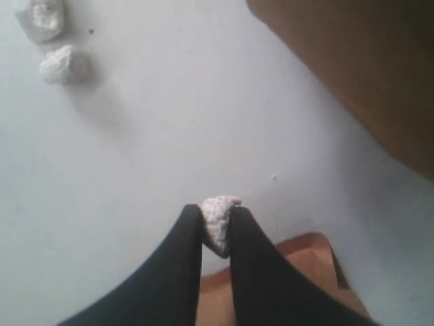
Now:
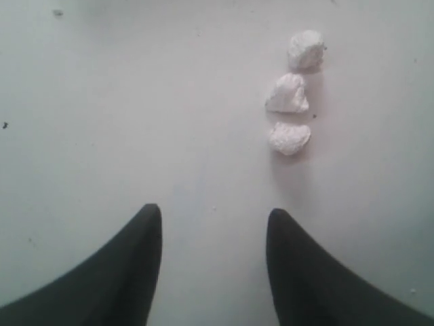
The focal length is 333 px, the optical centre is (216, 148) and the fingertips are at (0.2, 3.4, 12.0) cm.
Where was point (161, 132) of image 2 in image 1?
out of view
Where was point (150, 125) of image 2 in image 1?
out of view
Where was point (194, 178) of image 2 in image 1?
out of view
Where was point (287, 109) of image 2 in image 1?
[40, 34]
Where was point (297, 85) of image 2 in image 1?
[30, 3]
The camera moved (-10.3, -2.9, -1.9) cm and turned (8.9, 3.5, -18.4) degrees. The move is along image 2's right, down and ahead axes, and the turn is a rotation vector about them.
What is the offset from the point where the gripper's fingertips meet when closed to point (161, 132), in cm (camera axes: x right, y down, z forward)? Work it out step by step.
Same point in image 1: out of view, so can't triangulate
Depth ≈ 17.2 cm
Right of the camera = (x - centre x) * depth / focal length = (161 - 216) * 17.2 / 333 = -2.8 cm
Down from the camera = (y - centre y) * depth / focal length = (132 - 148) * 17.2 / 333 = -0.8 cm
From the fingertips = (right, down, depth) - fingertips = (-2.8, -0.8, 17.2) - (0.2, 3.4, 12.0) = (-3.0, -4.2, 5.2) cm
Between the fingers? no
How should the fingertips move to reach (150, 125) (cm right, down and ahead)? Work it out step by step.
Same point in image 1: out of view, so can't triangulate
Depth ≈ 17.2 cm
Right of the camera = (x - centre x) * depth / focal length = (150 - 216) * 17.2 / 333 = -3.4 cm
Down from the camera = (y - centre y) * depth / focal length = (125 - 148) * 17.2 / 333 = -1.2 cm
From the fingertips = (right, down, depth) - fingertips = (-3.4, -1.2, 17.2) - (0.2, 3.4, 12.0) = (-3.6, -4.6, 5.2) cm
Between the fingers? no
